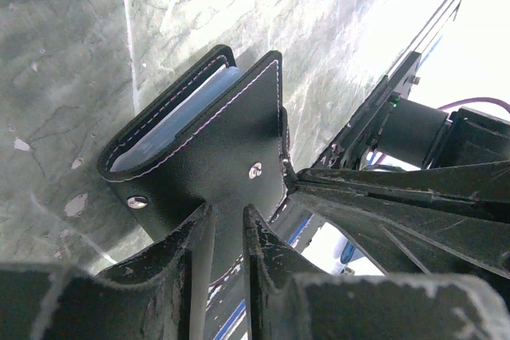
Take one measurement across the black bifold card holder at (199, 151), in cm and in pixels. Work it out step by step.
Real span ≈ 7.8 cm
Opposite edges: (143, 227), (281, 103)
Span in the image = √((281 − 143)² + (227 − 103)²) = 186 px
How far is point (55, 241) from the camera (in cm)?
11.0
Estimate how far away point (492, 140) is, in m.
0.285
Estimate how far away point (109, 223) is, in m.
0.126
